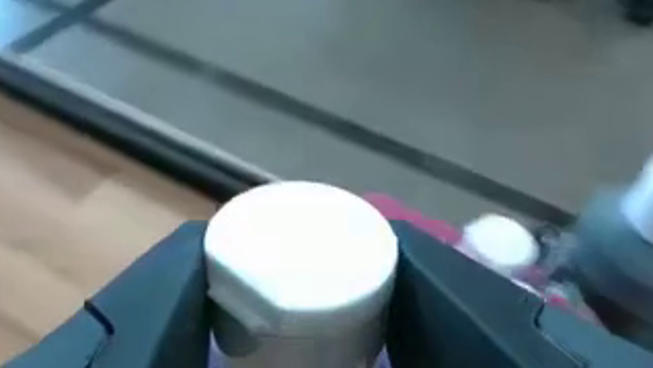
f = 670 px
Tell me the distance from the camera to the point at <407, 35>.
roughly 7.3 ft

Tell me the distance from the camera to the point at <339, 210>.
roughly 0.3 ft

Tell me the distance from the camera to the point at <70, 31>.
roughly 6.4 ft

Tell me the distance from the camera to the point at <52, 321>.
roughly 1.1 ft

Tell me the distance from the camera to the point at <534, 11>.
roughly 8.1 ft

